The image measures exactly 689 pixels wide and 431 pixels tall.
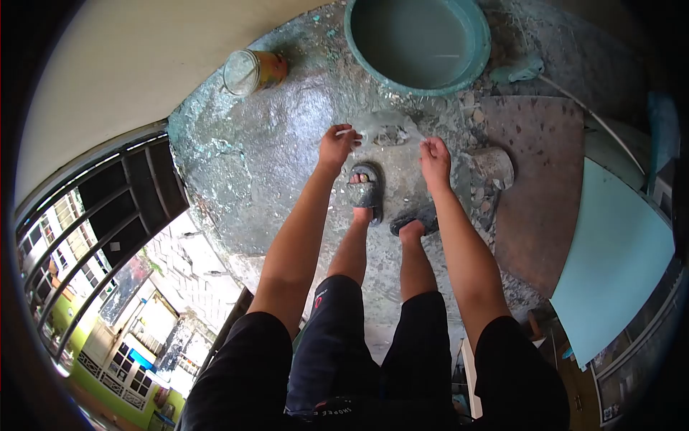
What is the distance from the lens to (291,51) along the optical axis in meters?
0.687

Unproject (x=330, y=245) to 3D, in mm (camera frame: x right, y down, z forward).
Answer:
(-116, 189, 1150)

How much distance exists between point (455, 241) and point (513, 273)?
2.947 feet

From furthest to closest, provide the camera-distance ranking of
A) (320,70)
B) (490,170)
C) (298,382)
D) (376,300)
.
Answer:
(376,300) → (320,70) → (490,170) → (298,382)

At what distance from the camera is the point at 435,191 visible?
1.425 ft

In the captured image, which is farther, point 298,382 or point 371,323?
point 371,323

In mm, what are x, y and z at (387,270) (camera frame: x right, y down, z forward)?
(192, 330, 1171)

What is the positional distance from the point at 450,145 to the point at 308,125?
0.575 metres

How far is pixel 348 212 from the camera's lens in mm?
1024

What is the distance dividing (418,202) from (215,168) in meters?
1.176

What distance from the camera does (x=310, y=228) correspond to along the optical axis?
0.378 m

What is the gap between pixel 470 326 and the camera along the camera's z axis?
0.287 meters

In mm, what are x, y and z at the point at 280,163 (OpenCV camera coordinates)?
(-336, -217, 973)

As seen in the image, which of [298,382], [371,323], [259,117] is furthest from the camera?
[371,323]

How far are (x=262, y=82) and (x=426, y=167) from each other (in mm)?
623

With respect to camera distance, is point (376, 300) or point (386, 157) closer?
point (386, 157)

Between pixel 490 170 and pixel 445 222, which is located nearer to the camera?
pixel 445 222

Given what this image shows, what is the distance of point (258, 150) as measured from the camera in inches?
38.31

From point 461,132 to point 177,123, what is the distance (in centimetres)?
162.0

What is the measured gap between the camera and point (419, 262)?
29.35 inches

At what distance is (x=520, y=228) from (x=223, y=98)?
152.6cm

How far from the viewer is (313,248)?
38.1 centimetres

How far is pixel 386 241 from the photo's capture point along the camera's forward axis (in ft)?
3.510
